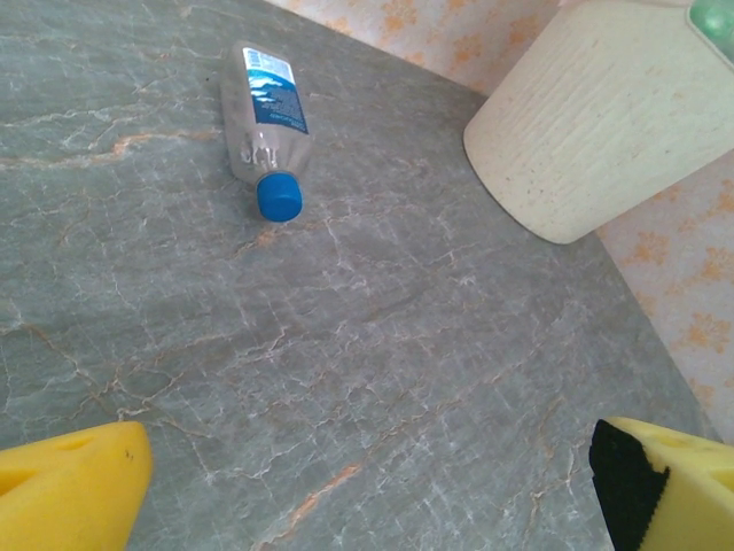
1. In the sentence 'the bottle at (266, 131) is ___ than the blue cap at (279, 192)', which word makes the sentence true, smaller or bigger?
bigger
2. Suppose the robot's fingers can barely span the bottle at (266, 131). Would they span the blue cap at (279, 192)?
yes
